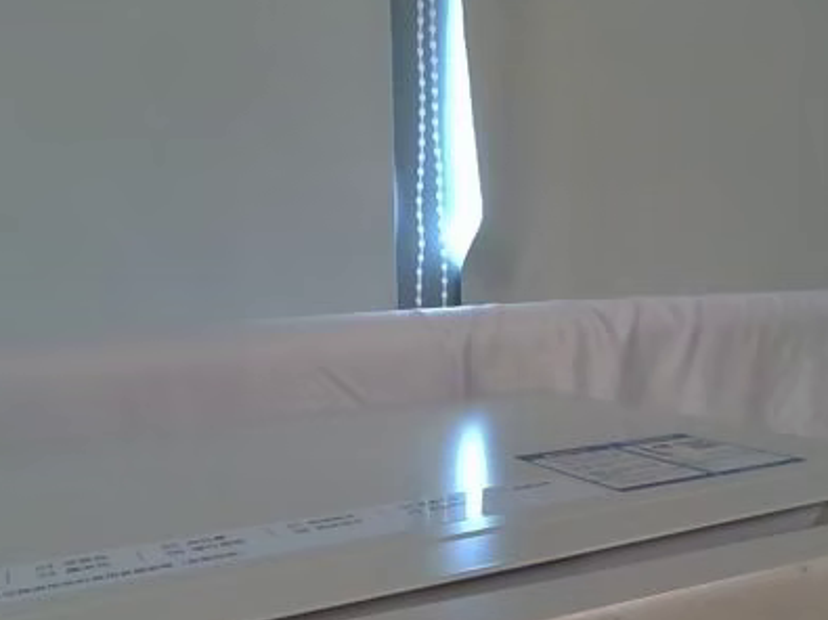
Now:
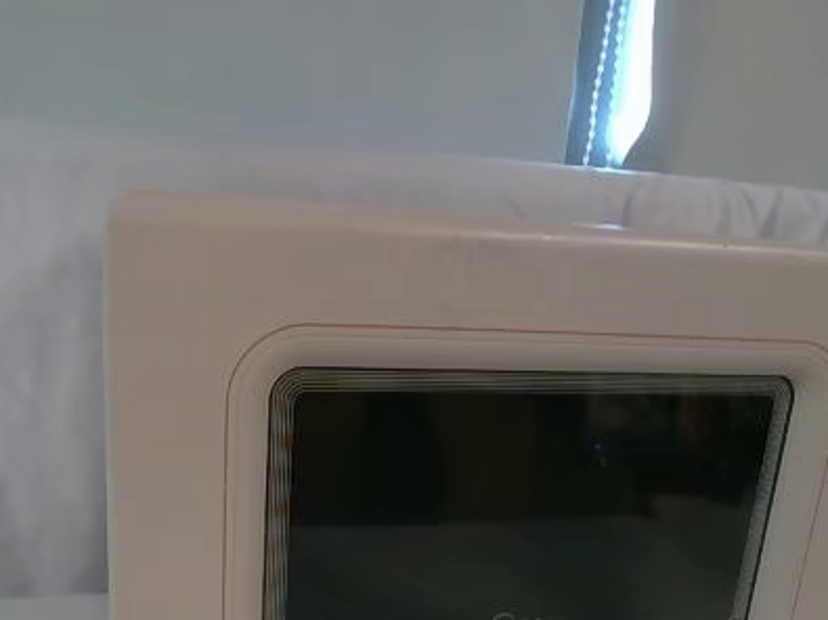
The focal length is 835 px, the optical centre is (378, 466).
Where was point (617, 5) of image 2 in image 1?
[428, 101]
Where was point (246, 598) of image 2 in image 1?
out of view
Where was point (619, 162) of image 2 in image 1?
[457, 270]
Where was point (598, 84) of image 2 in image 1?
[421, 189]
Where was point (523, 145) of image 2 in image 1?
[346, 264]
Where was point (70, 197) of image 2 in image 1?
out of view
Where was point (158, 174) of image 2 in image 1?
out of view
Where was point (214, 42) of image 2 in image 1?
out of view
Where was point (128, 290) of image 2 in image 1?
out of view
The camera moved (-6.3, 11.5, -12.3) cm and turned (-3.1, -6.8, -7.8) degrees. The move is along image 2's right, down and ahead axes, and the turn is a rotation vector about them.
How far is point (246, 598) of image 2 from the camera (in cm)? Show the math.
Match in image 1: out of view, so can't triangulate
Estimated depth ≈ 29.8 cm
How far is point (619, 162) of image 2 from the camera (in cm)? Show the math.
Match in image 1: (457, 270)
Lens distortion: small
Corrected for the turn = (457, 270) rotated by (3.1, 6.8, 7.8) degrees = (590, 237)
Shift in y = 237 − 162 = 75 px
Pixels from centre = 237 − 466 = -229 px
Depth = (focal length × move down − pixels from centre × move ahead) ÷ shift = (835 × 11.5 − (-229) × (-12.3)) ÷ 75 = (9602.5 − 2816.7) ÷ 75 = 6785.8 ÷ 75 = 90.5 cm
